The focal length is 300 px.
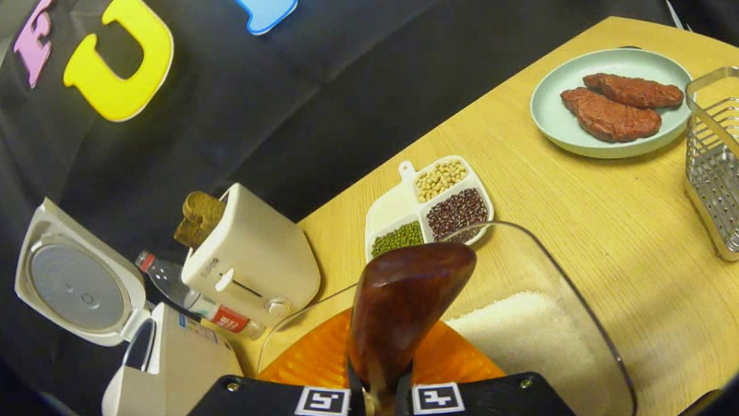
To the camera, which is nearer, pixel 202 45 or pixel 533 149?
pixel 533 149

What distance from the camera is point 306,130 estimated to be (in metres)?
0.53

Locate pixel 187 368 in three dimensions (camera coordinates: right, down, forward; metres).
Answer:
(-0.194, 0.200, 0.227)

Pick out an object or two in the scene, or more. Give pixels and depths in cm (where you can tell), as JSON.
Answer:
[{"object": "clear rice container", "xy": [541, 335]}, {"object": "wooden spoon", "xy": [404, 307], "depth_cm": 7.5}, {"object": "divided bean dish", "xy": [388, 214], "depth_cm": 38.0}]

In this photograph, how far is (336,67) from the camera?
1.512 ft

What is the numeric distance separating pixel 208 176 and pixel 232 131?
12.9 centimetres

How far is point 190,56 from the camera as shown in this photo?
0.42 meters

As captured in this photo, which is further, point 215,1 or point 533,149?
point 215,1

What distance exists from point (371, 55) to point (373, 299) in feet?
1.63

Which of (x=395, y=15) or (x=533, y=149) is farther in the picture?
(x=395, y=15)

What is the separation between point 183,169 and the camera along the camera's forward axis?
550 mm

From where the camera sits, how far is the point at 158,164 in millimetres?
536

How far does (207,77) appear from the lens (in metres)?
0.45

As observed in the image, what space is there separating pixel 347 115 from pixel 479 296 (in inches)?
16.51

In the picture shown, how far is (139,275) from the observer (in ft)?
1.08

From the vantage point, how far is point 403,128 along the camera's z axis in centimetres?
53.2

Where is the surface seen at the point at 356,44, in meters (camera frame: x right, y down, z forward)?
(-0.025, -0.316, 0.439)

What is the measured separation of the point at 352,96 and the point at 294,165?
19.0 cm
